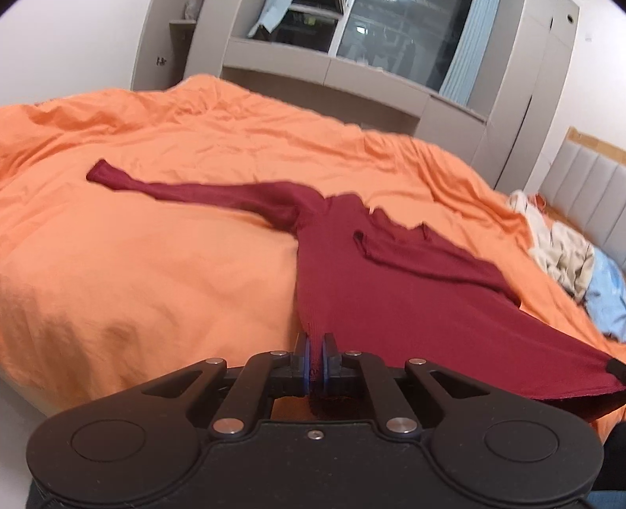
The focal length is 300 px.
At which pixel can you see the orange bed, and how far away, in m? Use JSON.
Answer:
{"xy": [154, 274], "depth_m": 0.197}

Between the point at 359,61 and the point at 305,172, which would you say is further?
the point at 359,61

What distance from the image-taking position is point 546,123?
4.959 ft

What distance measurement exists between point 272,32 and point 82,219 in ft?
6.796

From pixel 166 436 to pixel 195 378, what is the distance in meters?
0.035

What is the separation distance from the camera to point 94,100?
1.733ft

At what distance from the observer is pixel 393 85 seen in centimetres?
159.2

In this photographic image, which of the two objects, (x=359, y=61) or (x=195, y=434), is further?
(x=359, y=61)

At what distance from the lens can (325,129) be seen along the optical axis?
1036 mm

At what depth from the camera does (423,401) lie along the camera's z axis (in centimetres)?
7.5

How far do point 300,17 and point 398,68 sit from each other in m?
0.996

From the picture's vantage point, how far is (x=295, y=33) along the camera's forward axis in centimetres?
202.9

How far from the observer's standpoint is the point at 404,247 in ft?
1.586

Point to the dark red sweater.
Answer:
[391, 290]

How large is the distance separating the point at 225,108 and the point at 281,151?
47.6 cm

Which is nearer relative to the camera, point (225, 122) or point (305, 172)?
point (305, 172)

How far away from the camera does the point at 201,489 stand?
3.7 cm

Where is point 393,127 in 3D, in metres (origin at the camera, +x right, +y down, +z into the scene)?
(0.549, -0.882, 1.858)

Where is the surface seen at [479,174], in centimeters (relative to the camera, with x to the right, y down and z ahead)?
(118.1, -58.7, 181.4)
